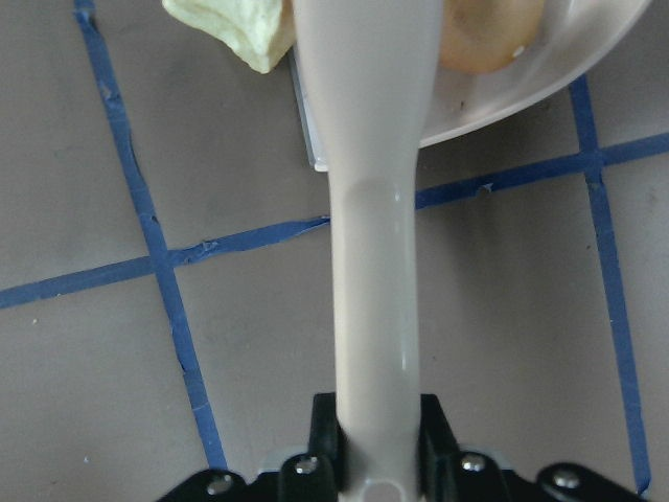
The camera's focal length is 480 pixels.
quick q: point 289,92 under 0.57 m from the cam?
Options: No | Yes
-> Yes
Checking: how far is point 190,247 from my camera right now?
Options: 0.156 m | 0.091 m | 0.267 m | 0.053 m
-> 0.267 m
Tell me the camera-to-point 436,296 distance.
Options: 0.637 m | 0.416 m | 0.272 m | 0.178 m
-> 0.272 m
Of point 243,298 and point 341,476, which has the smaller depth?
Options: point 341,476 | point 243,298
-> point 341,476
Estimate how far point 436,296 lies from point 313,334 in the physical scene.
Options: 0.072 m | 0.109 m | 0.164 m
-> 0.072 m
